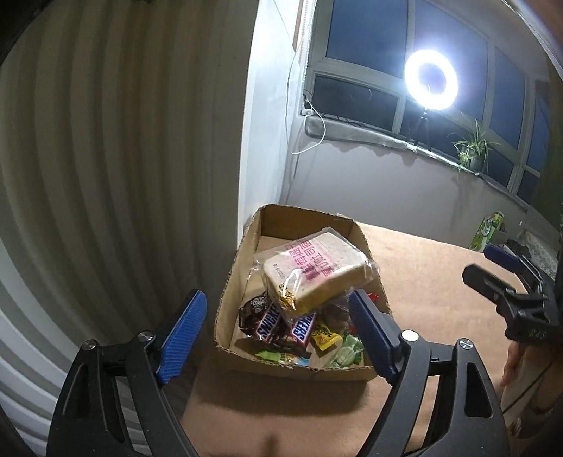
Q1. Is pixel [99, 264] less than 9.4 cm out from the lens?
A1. no

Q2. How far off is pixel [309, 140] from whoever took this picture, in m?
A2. 0.761

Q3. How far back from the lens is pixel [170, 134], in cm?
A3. 18.0

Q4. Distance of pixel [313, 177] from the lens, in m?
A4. 0.843

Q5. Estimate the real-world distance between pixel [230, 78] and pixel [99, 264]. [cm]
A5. 22.7

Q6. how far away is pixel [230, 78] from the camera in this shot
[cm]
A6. 14.4

